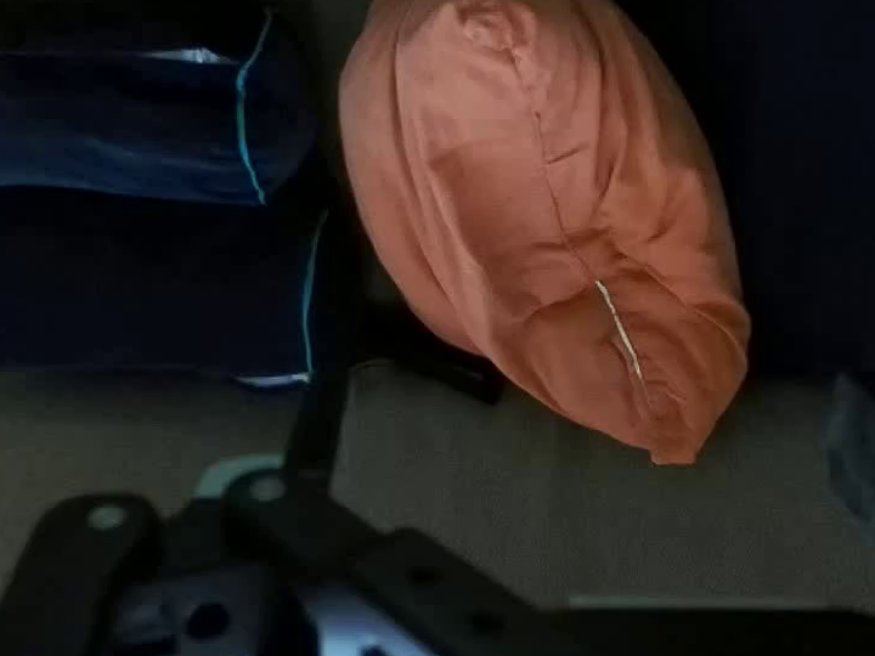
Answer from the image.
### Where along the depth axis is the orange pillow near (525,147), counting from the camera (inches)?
22.2

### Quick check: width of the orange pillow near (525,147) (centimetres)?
32.5

